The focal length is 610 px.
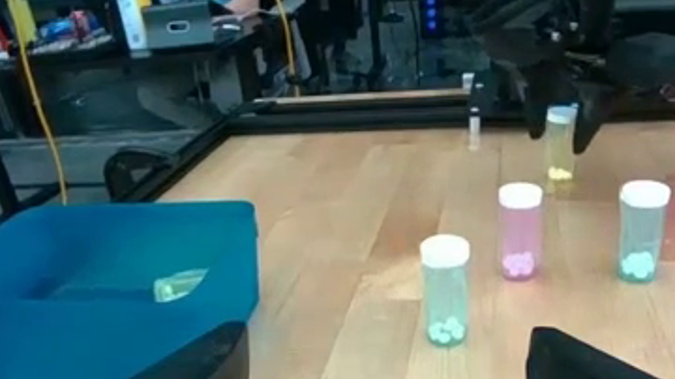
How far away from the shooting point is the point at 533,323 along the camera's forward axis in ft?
1.187

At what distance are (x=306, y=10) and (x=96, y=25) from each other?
87.4cm

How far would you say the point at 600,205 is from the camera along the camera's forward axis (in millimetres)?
506

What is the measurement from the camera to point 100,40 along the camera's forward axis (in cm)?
239.4

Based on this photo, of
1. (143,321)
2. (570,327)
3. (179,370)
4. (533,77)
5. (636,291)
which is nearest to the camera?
(179,370)

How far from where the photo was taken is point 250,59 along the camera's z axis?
2.392m

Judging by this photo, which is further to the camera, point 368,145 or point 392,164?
point 368,145

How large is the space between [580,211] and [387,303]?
201 mm

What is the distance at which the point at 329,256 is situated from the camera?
1.552ft

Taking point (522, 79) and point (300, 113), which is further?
point (300, 113)

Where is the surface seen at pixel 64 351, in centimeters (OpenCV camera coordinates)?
(-15.4, 9.1, 33.2)

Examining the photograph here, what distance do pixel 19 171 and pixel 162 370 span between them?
143.38 inches

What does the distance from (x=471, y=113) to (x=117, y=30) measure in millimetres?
2037

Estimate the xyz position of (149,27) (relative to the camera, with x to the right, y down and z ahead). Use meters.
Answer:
(-0.684, -0.583, 2.259)

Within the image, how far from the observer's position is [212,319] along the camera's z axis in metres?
0.334

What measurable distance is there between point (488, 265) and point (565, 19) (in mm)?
187

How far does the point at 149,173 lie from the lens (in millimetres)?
660

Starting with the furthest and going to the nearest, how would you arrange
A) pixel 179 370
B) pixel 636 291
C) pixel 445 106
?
pixel 445 106 > pixel 636 291 > pixel 179 370

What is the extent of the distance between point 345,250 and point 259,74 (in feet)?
6.741

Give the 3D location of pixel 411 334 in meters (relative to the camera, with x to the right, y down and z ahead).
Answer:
(0.045, 0.089, 0.364)

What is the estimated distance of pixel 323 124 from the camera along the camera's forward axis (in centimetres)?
79.4

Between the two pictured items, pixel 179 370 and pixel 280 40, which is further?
pixel 280 40

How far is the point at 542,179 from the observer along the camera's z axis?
57.0 centimetres
